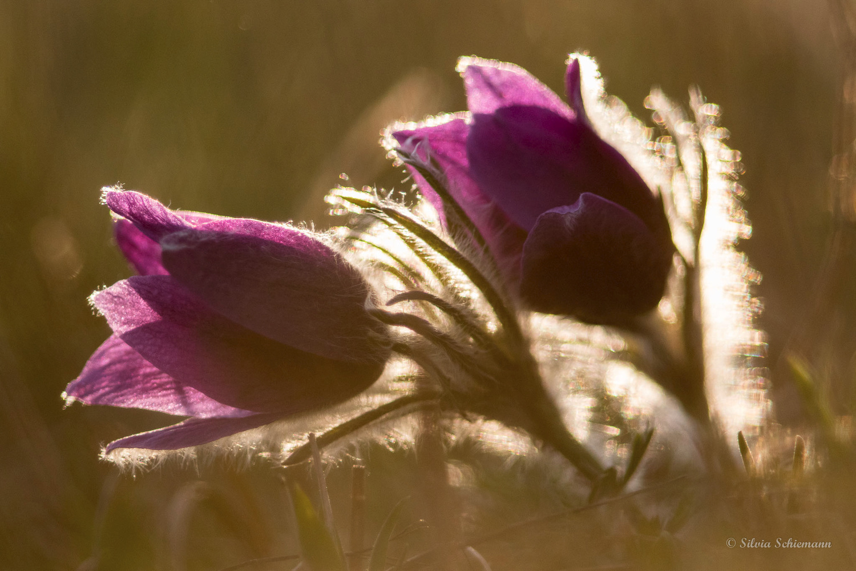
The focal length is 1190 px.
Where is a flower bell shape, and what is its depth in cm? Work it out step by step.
Position in the image: (227, 325)
Edge pixels: (93, 305), (386, 330)
Size in pixels = √((386 - 93)² + (330 - 305)²) = 294 px
Physical size ≈ 3.9 cm
Depth = focal length × physical size / size in pixels = 1190 × 3.9 / 294 = 15.8 cm
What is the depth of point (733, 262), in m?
0.200
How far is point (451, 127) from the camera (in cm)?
17.5
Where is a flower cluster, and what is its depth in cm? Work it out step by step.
Position in the image: (445, 277)
Edge pixels: (70, 384), (702, 210)
Size in pixels = √((702 - 70)² + (384 - 210)²) = 656 px
Physical size ≈ 9.1 cm
Depth = focal length × physical size / size in pixels = 1190 × 9.1 / 656 = 16.5 cm
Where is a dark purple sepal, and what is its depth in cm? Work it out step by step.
Position in the image: (549, 164)
Edge pixels: (467, 143), (653, 196)
Size in pixels = √((653 - 467)² + (196 - 143)²) = 193 px
Physical size ≈ 2.7 cm
Depth = focal length × physical size / size in pixels = 1190 × 2.7 / 193 = 16.6 cm
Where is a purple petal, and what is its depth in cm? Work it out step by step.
Position in the image: (223, 350)
Edge pixels: (92, 298), (349, 396)
Size in pixels = √((349 - 92)² + (396 - 298)²) = 275 px
Physical size ≈ 3.7 cm
Depth = focal length × physical size / size in pixels = 1190 × 3.7 / 275 = 16.0 cm
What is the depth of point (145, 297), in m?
0.159
